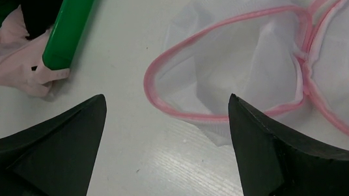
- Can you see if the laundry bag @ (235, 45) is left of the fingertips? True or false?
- False.
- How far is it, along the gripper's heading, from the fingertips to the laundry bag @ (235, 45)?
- 148 millimeters.
